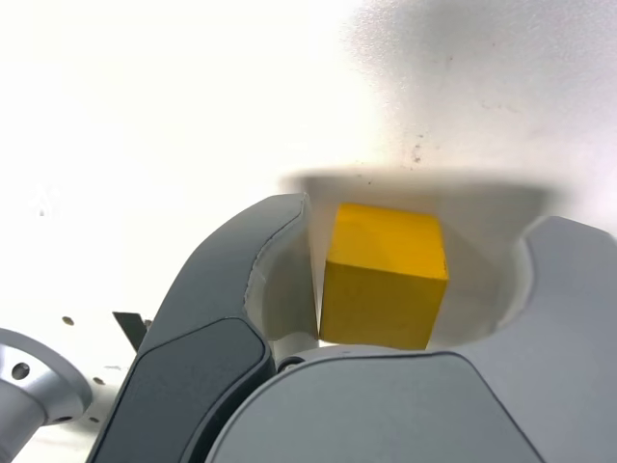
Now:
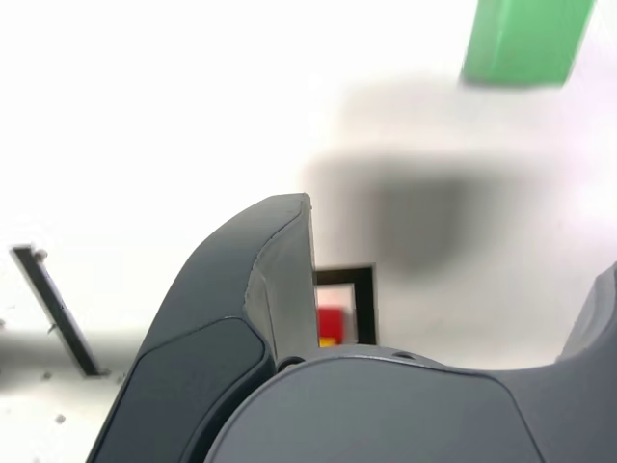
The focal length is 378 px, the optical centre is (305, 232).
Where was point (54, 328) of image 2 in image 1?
hidden
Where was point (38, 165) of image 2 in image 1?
[157, 226]
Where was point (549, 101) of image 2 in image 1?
out of view
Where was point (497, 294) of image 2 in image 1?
out of view
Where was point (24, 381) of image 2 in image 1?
hidden
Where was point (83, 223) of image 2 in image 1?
hidden
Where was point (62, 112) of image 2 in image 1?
[200, 161]
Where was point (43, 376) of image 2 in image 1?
hidden
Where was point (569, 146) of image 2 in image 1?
out of view
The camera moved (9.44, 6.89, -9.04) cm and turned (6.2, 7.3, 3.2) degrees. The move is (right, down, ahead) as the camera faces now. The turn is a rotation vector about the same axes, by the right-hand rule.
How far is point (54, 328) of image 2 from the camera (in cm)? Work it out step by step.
Match in image 1: hidden, so can't triangulate
Depth ≈ 33.9 cm
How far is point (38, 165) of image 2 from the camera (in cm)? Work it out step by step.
Match in image 1: (157, 226)
Lens distortion: small
Without the rotation = (157, 226) rotated by (-6.2, -7.3, -3.2) degrees = (98, 278)
Disparity in y = 278 - 165 = 113 px
Pixels from centre = 278 - 232 = 46 px
Depth = (focal length · move down - pixels from centre · move ahead) / disparity = (378 · 6.89 - 46 · (-9.04)) / 113 = (2604.42 - (-415.84)) / 113 = 3020.26 / 113 = 26.7 cm
